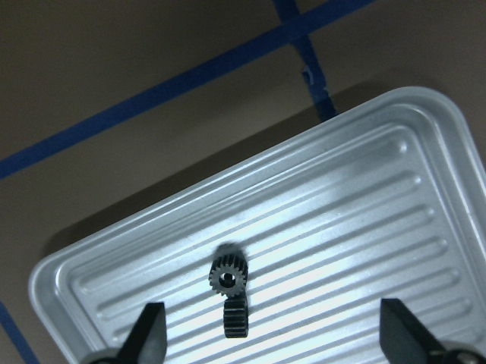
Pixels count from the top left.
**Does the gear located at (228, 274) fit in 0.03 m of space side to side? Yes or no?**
Yes.

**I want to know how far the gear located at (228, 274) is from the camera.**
That's 19.9 cm.

